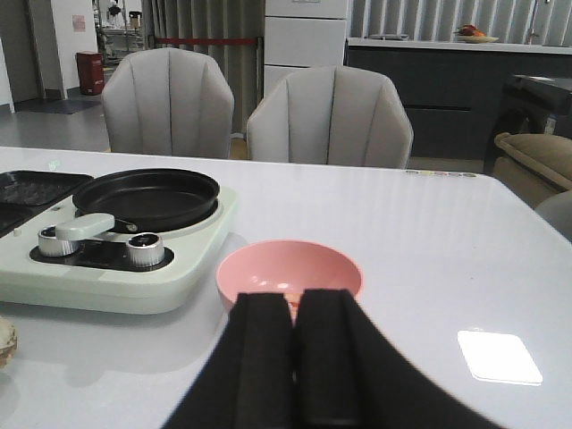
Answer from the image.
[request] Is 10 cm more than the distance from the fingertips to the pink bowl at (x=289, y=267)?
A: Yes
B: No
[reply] B
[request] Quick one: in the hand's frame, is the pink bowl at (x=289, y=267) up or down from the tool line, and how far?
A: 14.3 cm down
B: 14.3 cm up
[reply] A
